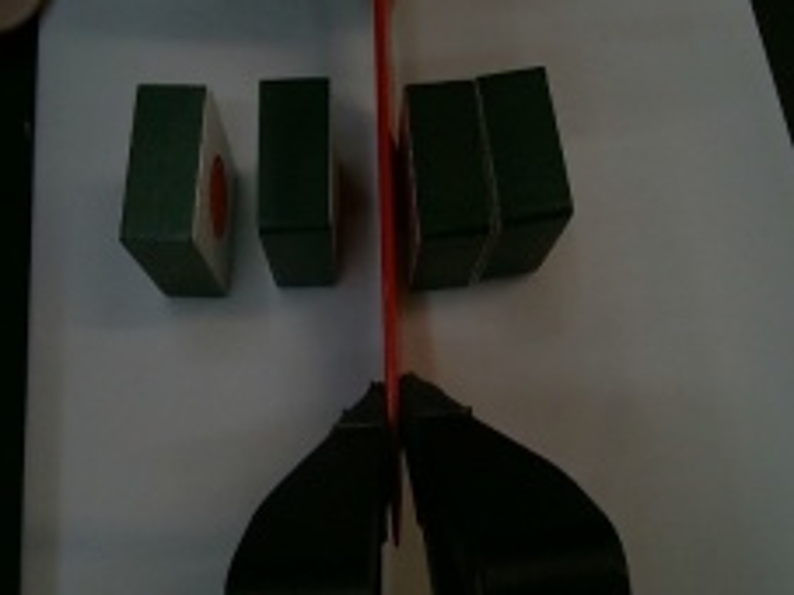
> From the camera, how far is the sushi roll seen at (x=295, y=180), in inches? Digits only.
6.0
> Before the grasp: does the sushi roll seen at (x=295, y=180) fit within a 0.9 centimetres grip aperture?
no
